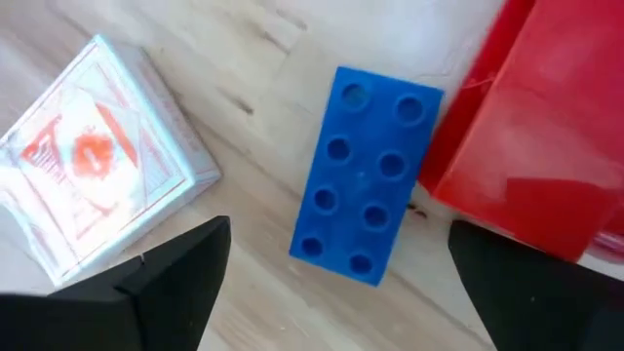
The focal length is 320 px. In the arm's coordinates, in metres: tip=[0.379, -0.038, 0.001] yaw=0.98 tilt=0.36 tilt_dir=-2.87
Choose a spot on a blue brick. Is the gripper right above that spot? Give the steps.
Blue brick: at (369, 175)
Where the gripper would land: (342, 230)
Error right in the image ~ 0.010 m
Error up in the image ~ 0.020 m
Image right, in the arm's axes = (cos(yaw), sin(yaw)) = (cos(0.98), sin(0.98)) = (0.557, 0.830)
Image up, in the arm's axes = (-sin(yaw), cos(yaw)) = (-0.830, 0.557)
Move = error right * image right + error up * image up = 0.010 * (0.557, 0.830) + 0.020 * (-0.830, 0.557) = (-0.011, 0.019) m
Target = tip + move = (0.379, -0.038) + (-0.011, 0.019) = (0.368, -0.019) m
Distance to move = sqrt((-0.011)**2 + 0.019**2) = 0.022 m
Lined up (within 0.02 m)? 0.022 >= 0.02, so no
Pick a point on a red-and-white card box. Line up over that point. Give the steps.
Red-and-white card box: at (93, 167)
Where the gripper would land: (342, 230)
Error right in the image ~ -0.098 m
Error up in the image ~ 0.021 m
Image right, in the arm's axes = (cos(yaw), sin(yaw)) = (cos(0.98), sin(0.98)) = (0.557, 0.830)
Image up, in the arm's axes = (-sin(yaw), cos(yaw)) = (-0.830, 0.557)
Move = error right * image right + error up * image up = -0.098 * (0.557, 0.830) + 0.021 * (-0.830, 0.557) = (-0.072, -0.070) m
Target = tip + move = (0.379, -0.038) + (-0.072, -0.070) = (0.307, -0.108) m
Distance to move = sqrt((-0.072)**2 + (-0.070)**2) = 0.100 m
Already lined up (within 0.02 m)? 0.100 >= 0.02, so no
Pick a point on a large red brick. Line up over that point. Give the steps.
Large red brick: at (546, 136)
Where the gripper would land: (342, 230)
Error right in the image ~ 0.051 m
Error up in the image ~ 0.032 m
Image right, in the arm's axes = (cos(yaw), sin(yaw)) = (cos(0.98), sin(0.98)) = (0.557, 0.830)
Image up, in the arm's axes = (-sin(yaw), cos(yaw)) = (-0.830, 0.557)
Move = error right * image right + error up * image up = 0.051 * (0.557, 0.830) + 0.032 * (-0.830, 0.557) = (0.002, 0.060) m
Target = tip + move = (0.379, -0.038) + (0.002, 0.060) = (0.381, 0.022) m
Distance to move = sqrt(0.002**2 + 0.060**2) = 0.060 m
Already lined up (within 0.02 m)? 0.060 >= 0.02, so no
